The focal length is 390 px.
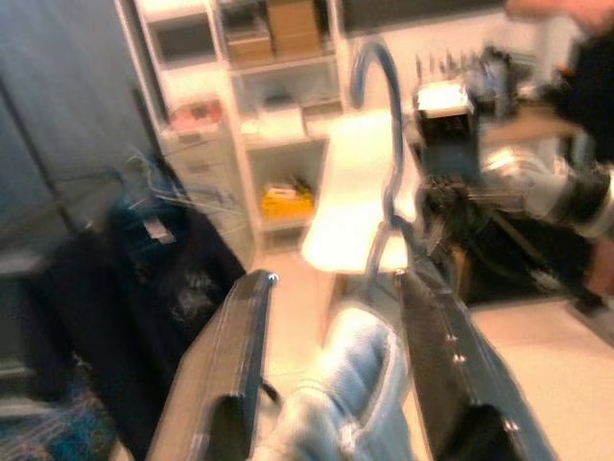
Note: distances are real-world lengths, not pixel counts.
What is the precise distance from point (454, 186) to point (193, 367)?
305 millimetres

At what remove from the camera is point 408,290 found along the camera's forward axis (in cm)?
9.5

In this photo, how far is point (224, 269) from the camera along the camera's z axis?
85.3cm

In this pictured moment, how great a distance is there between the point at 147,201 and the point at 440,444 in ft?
2.552

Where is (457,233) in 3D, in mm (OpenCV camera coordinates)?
(128, 4, 336)

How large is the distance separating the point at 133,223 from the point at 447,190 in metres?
0.611

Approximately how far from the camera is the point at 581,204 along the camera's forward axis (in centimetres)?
38.8

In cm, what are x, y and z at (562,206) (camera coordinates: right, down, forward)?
(25.4, -2.3, 38.6)

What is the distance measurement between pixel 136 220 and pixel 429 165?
1.984 feet

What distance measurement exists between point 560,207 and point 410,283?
1.223 ft

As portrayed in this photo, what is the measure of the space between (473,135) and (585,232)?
0.642 feet

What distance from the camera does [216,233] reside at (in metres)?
0.828

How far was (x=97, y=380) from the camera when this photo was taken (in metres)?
0.730

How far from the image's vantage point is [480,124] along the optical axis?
32.4 cm

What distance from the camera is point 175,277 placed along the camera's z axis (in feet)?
2.545

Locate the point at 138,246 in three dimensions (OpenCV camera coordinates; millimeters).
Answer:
(-327, 33, 739)

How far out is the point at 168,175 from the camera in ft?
2.737

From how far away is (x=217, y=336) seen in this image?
0.246 ft
